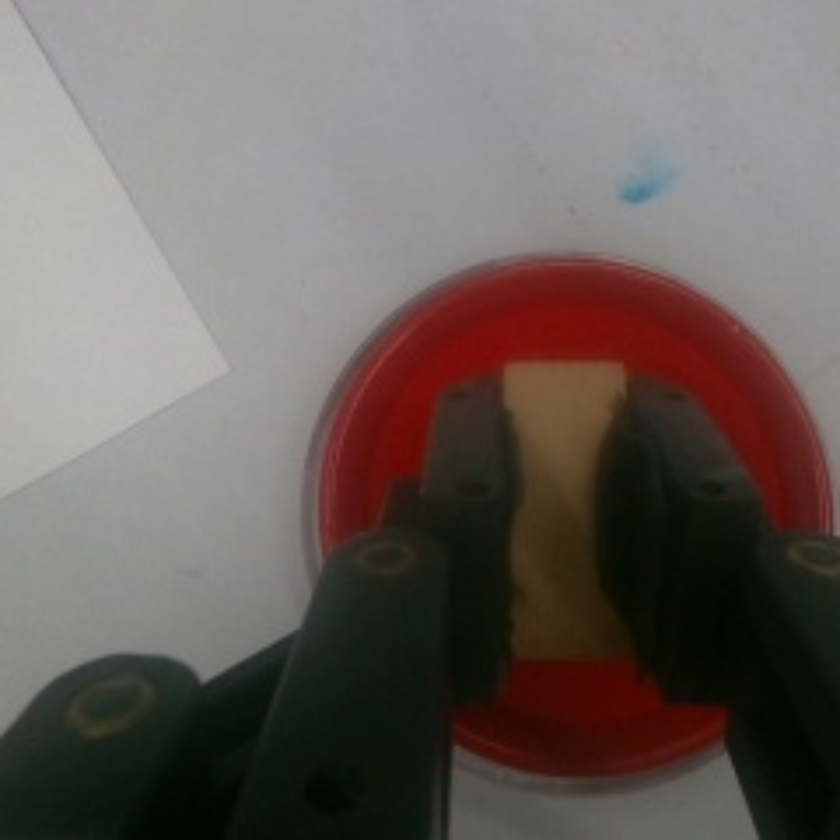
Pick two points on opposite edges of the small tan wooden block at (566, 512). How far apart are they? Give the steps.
Actual size ≈ 3.5 cm
Opposite edges: (564, 365), (568, 655)
Size in the image = √((568 − 564)² + (655 − 365)²) = 290 px
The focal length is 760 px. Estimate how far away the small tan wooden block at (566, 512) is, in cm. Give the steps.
Distance from the camera = focal length × actual size ÷ size in the image = 760 × 3.5 ÷ 290 = 9.2 cm
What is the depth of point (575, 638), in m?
0.09
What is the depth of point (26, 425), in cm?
12.1
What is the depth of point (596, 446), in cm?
9.5
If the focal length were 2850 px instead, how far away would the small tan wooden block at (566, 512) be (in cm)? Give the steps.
Distance from the camera = focal length × actual size ÷ size in the image = 2850 × 3.5 ÷ 290 = 34.4 cm
